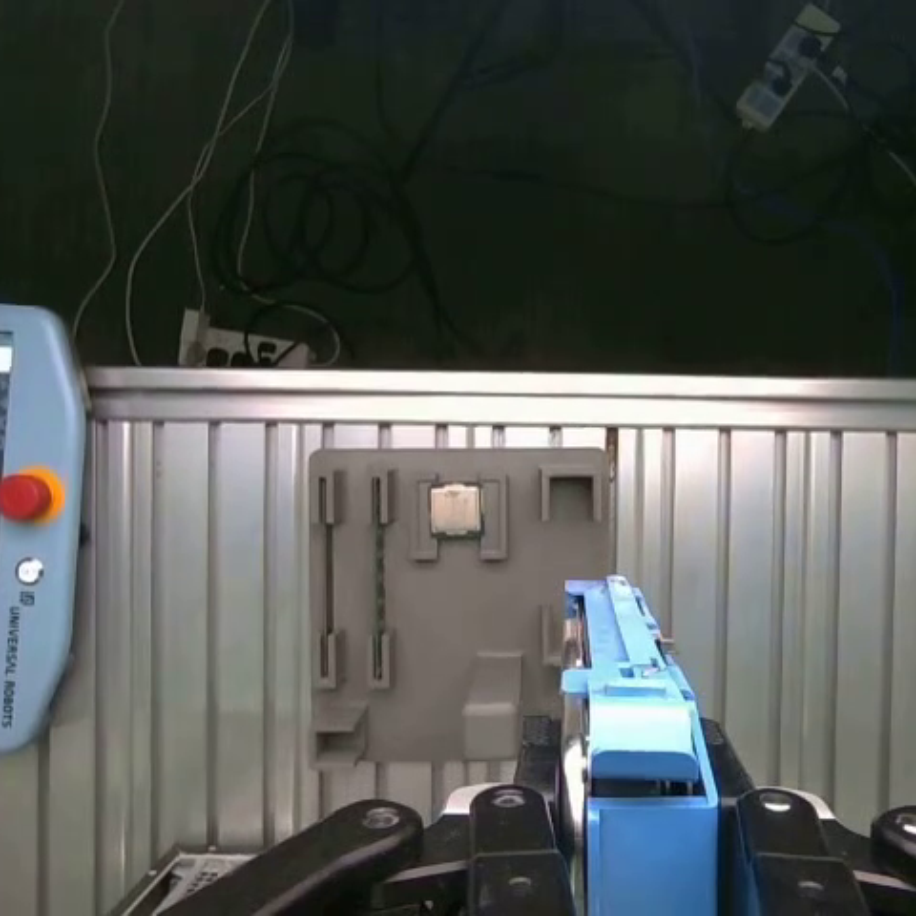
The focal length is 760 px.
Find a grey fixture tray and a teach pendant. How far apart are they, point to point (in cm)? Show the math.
Grey fixture tray: at (457, 630), depth: about 52.3 cm
Teach pendant: at (0, 525), depth: about 49.1 cm
Difference in the image plane: about 30.6 cm
Depth difference = 52.3 - 49.1 = 3.2 cm
Distance = sqrt(difference in the image plane^2 + depth difference^2) = sqrt(30.6^2 + 3.2^2) = 30.8 cm
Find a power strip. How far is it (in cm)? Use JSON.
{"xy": [781, 65], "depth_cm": 135.9}
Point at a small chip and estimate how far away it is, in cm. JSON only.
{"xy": [453, 510], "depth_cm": 51.0}
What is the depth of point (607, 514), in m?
0.528
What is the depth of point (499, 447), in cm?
52.9
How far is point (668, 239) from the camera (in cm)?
136.6
